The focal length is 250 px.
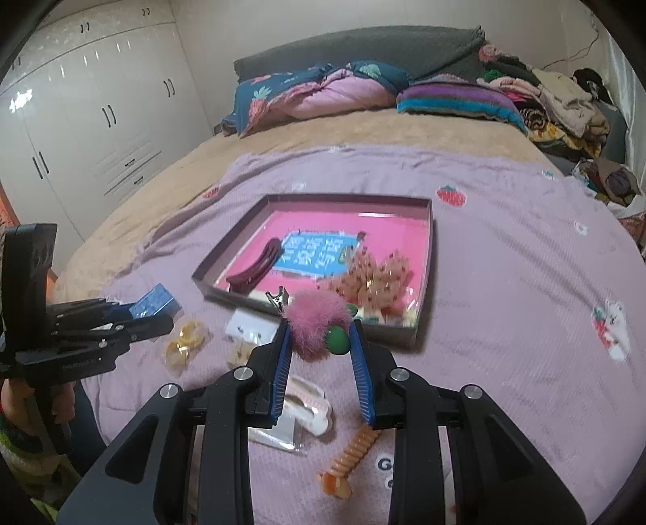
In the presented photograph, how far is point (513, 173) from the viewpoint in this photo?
41.4 centimetres

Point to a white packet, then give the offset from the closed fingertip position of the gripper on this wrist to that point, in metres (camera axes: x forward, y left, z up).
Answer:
(274, 434), offset (0.050, 0.042, -0.112)

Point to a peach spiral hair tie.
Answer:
(351, 460)

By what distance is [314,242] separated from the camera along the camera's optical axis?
373mm

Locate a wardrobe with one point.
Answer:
[80,133]

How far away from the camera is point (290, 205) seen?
454 millimetres

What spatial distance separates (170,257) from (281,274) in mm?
273

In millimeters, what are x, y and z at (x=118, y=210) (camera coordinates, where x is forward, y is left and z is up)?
(948, 1056, 288)

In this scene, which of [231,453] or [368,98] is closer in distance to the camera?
[231,453]

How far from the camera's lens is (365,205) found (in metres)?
0.39

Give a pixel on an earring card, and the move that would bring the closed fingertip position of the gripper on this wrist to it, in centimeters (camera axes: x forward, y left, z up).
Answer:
(246, 325), offset (14.9, 8.9, -3.4)

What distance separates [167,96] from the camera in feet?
5.84

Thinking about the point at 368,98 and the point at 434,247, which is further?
the point at 368,98

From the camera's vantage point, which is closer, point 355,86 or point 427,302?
point 427,302

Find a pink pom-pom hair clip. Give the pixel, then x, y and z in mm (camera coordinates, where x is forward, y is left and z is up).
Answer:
(317,323), at (119, 2, -28)

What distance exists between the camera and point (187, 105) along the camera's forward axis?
2.04 m

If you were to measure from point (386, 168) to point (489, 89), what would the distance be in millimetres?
917

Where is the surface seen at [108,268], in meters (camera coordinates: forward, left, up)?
(0.509, 0.600, -0.007)

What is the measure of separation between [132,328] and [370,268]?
24.7 cm

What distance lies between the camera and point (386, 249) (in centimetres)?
33.2

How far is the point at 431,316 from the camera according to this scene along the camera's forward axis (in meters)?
0.24

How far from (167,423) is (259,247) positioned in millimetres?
365
